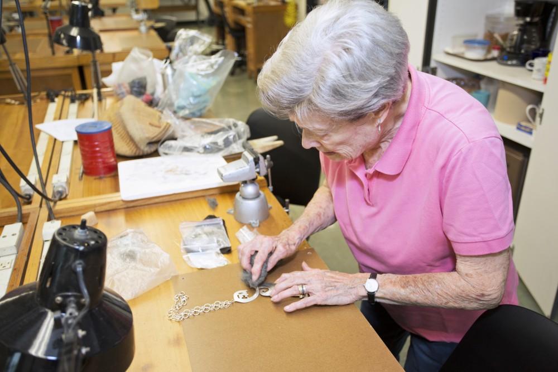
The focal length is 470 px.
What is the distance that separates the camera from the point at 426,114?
3.34ft

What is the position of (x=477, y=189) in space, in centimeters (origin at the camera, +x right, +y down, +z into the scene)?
(39, 1, 92)

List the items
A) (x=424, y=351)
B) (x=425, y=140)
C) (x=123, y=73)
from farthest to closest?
1. (x=123, y=73)
2. (x=424, y=351)
3. (x=425, y=140)

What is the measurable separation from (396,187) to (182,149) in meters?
0.95

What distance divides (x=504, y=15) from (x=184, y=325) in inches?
108

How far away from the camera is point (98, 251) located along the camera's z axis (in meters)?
0.51

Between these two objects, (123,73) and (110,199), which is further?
(123,73)

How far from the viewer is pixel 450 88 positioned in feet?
3.48

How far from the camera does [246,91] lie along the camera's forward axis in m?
5.64

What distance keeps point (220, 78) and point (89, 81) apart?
1.55 m

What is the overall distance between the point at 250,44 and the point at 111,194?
15.8ft

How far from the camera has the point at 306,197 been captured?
211cm

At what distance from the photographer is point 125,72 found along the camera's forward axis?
236 cm

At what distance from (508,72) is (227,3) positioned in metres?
5.06

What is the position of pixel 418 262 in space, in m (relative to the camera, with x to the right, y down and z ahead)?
(0.34, 0.19, 1.14)

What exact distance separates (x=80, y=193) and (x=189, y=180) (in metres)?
0.36

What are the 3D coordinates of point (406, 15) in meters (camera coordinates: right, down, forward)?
(0.84, -1.13, 3.09)

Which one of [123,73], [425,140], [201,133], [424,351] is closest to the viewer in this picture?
[425,140]

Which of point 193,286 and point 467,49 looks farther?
point 467,49

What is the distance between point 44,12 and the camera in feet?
9.61

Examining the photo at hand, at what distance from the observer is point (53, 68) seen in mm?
3076

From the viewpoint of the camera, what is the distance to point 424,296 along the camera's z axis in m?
1.02

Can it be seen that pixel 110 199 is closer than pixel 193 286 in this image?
No
